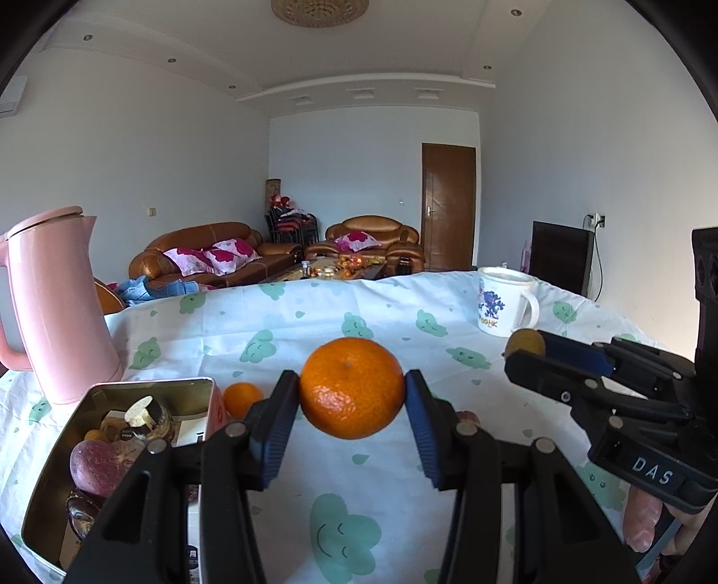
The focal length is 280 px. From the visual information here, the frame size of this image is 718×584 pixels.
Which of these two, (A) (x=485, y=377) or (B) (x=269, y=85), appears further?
(B) (x=269, y=85)

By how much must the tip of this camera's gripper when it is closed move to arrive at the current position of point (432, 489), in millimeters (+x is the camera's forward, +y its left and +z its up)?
(30, -59, -97)

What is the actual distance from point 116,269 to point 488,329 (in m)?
2.784

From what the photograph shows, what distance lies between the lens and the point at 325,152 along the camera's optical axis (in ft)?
13.196

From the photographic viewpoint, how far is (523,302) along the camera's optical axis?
360 mm

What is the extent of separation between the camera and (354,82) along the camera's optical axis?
9.281 feet

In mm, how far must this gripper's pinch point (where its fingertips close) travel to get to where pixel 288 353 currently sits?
234

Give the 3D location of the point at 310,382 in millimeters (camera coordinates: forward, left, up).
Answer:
(107, 16, -30)

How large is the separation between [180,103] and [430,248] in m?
4.189

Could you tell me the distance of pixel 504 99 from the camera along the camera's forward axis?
7.166 ft

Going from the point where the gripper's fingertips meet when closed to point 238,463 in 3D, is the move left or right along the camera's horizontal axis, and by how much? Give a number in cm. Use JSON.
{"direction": "left", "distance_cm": 3.2}

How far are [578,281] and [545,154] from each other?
1331 mm

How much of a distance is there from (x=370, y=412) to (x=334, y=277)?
1882 millimetres

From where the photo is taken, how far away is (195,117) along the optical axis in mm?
2390

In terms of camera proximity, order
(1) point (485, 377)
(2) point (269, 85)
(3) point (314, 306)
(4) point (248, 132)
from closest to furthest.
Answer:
(1) point (485, 377)
(3) point (314, 306)
(2) point (269, 85)
(4) point (248, 132)

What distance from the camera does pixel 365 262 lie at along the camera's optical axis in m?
2.266

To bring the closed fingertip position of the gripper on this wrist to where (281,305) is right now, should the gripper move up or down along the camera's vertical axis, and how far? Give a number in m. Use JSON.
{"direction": "up", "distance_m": 0.037}

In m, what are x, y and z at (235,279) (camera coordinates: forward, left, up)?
(2.302, 1.038, 0.252)

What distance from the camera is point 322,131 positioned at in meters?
3.912

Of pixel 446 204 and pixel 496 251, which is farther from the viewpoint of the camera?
pixel 446 204

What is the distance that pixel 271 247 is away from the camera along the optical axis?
11.319ft

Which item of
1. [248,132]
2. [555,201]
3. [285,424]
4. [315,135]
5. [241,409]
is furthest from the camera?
[315,135]

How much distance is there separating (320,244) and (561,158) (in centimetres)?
302.5

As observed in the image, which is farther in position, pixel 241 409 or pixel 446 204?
pixel 446 204

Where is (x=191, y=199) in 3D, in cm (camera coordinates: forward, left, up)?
(270.2, 190.7, 129.3)

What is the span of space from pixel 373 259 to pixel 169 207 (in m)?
2.318

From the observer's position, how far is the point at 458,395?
26.2 centimetres
